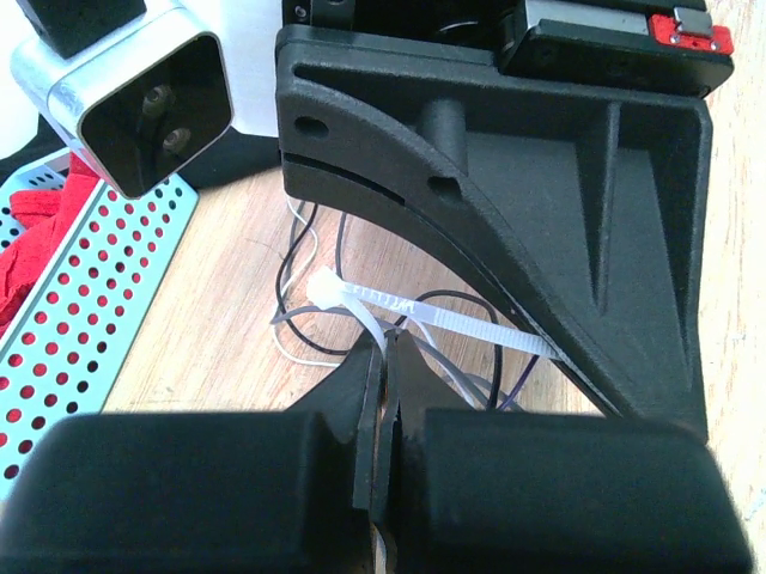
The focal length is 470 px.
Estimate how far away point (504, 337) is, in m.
0.115
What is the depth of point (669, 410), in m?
0.101
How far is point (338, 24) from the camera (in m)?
0.093
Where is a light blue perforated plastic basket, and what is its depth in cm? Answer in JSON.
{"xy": [67, 341], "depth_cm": 31.5}
